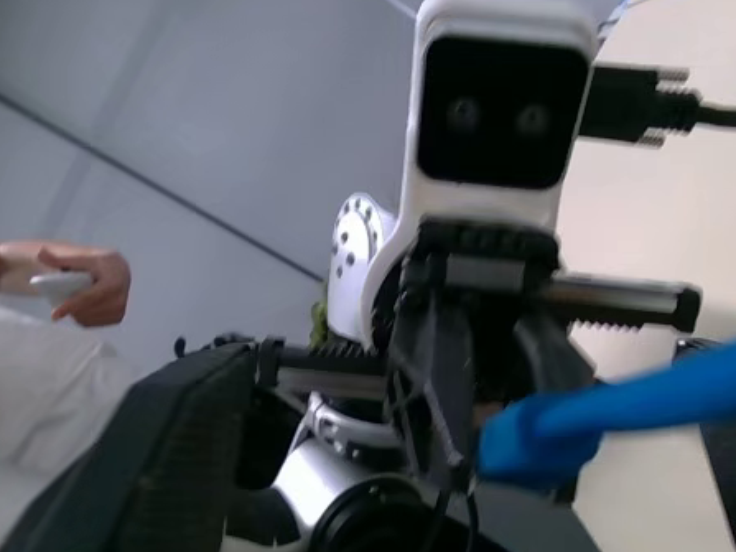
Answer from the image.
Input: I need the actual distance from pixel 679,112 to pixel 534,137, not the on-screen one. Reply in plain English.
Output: Close to 4.9 cm.
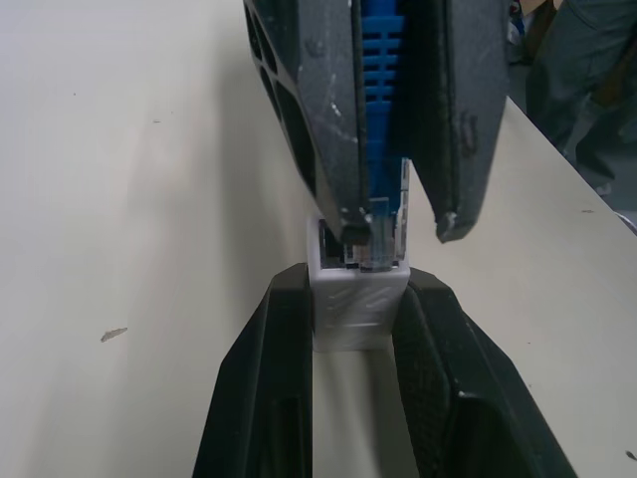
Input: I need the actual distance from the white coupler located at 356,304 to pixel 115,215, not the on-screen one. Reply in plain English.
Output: Close to 9.6 cm.
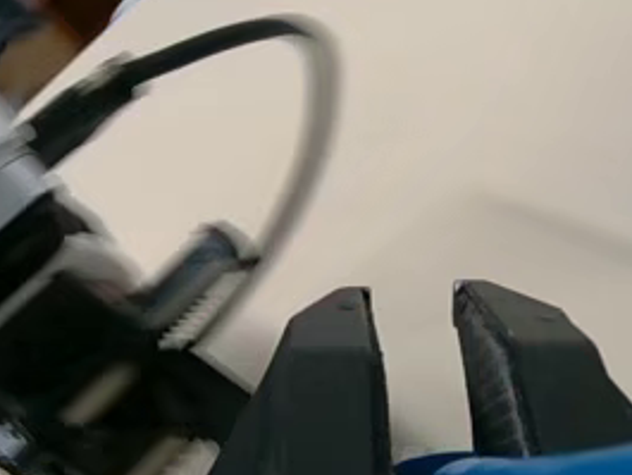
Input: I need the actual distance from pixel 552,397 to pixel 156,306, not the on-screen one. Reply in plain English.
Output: Close to 15.7 cm.
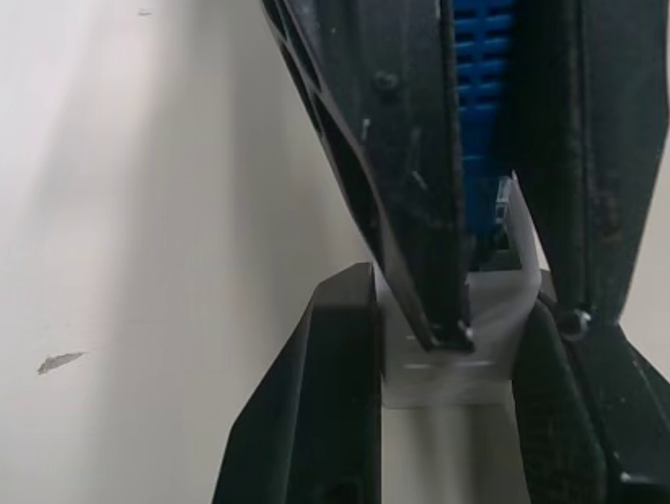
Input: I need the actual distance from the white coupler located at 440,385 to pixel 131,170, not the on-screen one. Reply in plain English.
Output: Close to 8.4 cm.
